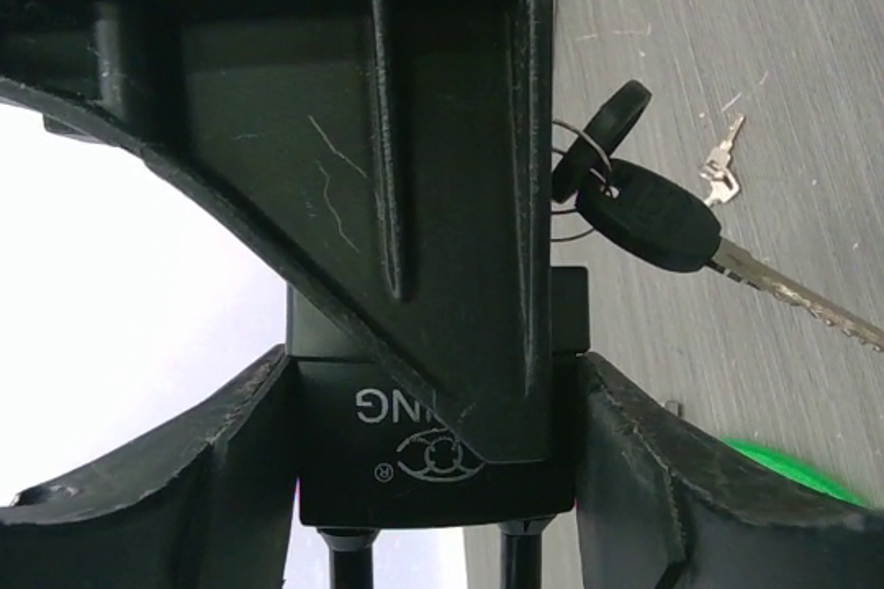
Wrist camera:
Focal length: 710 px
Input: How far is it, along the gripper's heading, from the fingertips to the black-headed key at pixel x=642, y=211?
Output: Roughly 14 millimetres.
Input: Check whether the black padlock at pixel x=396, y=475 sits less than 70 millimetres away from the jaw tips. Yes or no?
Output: Yes.
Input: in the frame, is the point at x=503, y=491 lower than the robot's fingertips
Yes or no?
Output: Yes.
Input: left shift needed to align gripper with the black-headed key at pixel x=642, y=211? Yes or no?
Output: No.
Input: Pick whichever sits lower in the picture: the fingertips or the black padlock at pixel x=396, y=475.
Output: The black padlock at pixel x=396, y=475.
